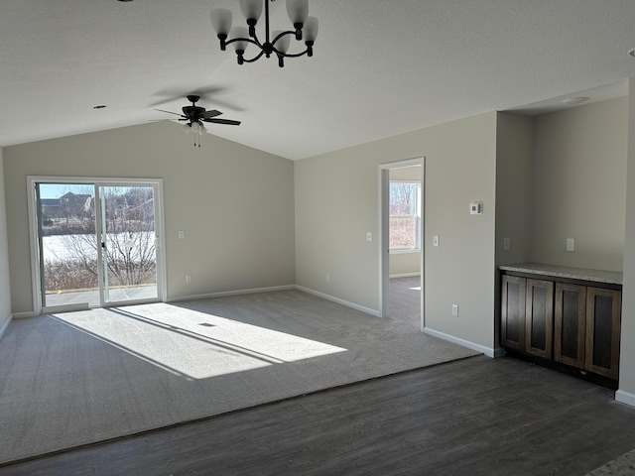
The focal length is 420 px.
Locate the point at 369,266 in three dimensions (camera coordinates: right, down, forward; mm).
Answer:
(755, 410, 6039)

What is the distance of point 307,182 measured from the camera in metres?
7.57

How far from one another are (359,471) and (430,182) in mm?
3390

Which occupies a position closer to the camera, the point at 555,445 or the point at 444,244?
the point at 555,445

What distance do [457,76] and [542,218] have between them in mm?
1864

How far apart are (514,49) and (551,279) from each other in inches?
80.2

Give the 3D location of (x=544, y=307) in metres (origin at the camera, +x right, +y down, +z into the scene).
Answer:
(2.09, 0.65, 3.85)

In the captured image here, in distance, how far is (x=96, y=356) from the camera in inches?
169

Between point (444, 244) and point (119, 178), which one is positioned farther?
point (119, 178)

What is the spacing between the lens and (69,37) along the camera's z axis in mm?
2492

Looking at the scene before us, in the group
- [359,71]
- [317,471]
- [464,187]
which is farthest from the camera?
[464,187]

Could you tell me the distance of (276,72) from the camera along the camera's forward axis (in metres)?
4.06

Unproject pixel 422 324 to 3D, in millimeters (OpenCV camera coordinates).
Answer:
(1278, 1060, 5090)

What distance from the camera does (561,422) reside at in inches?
113

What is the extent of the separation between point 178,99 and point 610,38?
14.2 feet

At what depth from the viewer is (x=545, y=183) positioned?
4.36m

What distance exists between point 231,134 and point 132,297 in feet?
10.3

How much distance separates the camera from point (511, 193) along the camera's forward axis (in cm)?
427

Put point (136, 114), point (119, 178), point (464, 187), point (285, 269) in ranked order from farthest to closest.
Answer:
point (285, 269), point (119, 178), point (136, 114), point (464, 187)

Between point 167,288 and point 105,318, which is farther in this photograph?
point 167,288

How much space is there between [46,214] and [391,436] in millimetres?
5901

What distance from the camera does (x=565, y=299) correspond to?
368cm

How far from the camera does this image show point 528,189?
441 cm
